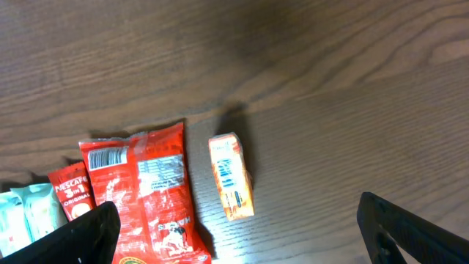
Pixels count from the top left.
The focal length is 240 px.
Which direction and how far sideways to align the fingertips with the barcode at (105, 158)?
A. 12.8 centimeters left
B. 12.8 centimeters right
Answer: A.
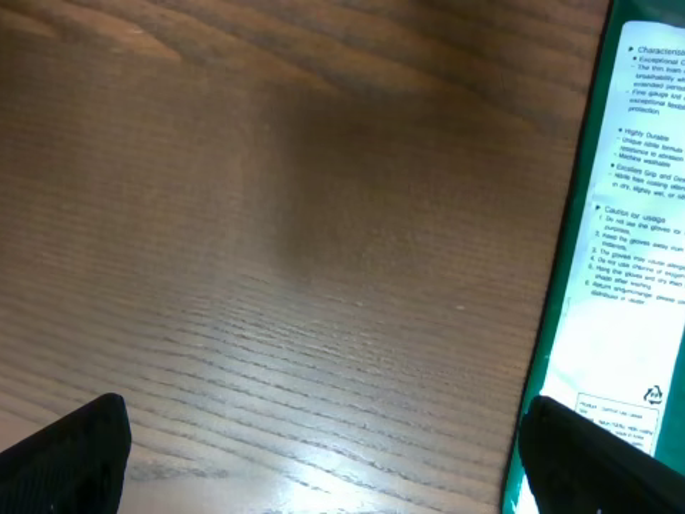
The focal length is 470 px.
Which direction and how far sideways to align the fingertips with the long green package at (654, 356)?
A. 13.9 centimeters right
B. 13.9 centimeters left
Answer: A.
